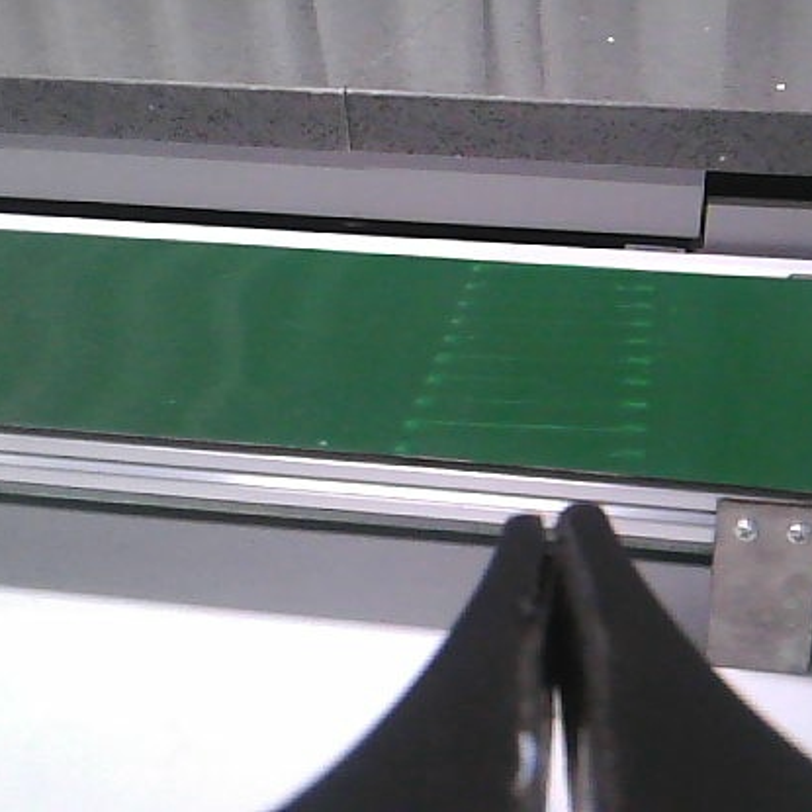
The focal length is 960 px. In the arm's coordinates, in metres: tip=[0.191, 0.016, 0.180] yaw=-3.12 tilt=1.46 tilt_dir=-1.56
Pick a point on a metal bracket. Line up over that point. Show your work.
Metal bracket: at (771, 584)
Where the gripper would land: below the picture
Gap right in the picture ~ 0.072 m
Gap up in the picture ~ 0.146 m
Picture right, in the arm's axes = (cos(yaw), sin(yaw)) = (cos(-3.12), sin(-3.12)) = (-1.000, -0.022)
Picture up, in the arm's axes = (-sin(yaw), cos(yaw)) = (0.022, -1.000)
Move = gap right * picture right + gap up * picture up = 0.072 * (-1.000, -0.022) + 0.146 * (0.022, -1.000) = (-0.069, -0.148) m
Target = tip + move = (0.191, 0.016) + (-0.069, -0.148) = (0.122, -0.132) m
Length of the move = sqrt((-0.069)**2 + (-0.148)**2) = 0.163 m
Lined up to begin with (within 0.02 m)? 0.163 >= 0.02, so no
